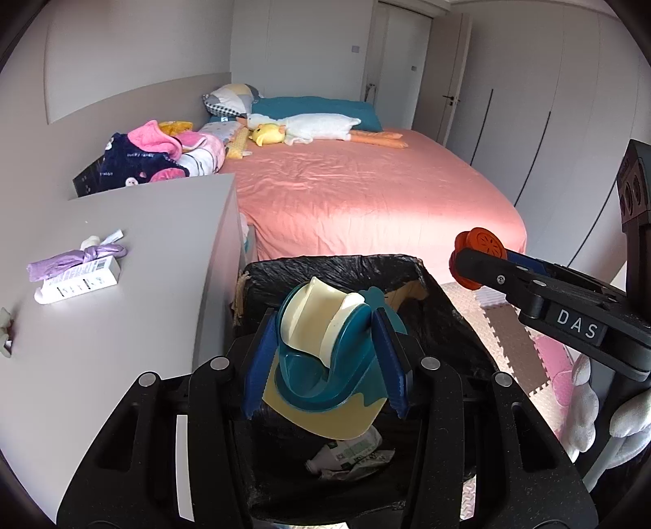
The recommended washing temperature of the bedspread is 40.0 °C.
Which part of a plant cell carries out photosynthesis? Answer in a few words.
The chloroplast
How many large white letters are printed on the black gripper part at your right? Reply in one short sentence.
There are three letters.
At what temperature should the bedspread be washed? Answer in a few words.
40.0 °C
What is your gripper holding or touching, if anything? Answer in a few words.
A teal and cream plastic object
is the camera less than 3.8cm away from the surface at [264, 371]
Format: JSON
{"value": false}
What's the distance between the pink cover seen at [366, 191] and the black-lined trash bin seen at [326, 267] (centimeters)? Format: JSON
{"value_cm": 71.4}
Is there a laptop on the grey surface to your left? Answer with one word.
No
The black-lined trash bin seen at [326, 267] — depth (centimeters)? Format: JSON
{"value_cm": 42.3}
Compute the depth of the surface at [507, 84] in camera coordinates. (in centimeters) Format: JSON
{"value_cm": 140.4}
